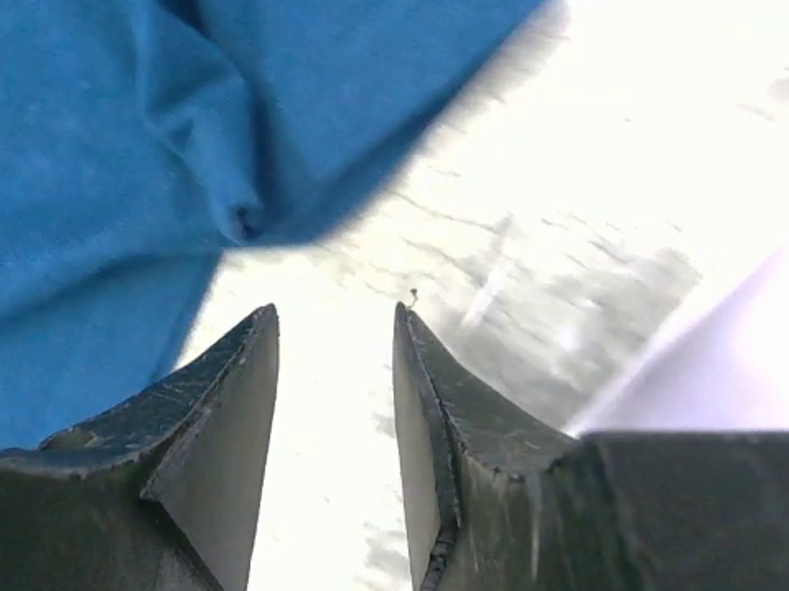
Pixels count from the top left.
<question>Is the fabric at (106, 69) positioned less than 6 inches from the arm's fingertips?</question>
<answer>yes</answer>
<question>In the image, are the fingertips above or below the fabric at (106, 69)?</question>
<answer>below</answer>
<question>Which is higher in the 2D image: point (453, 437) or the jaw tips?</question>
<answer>the jaw tips</answer>
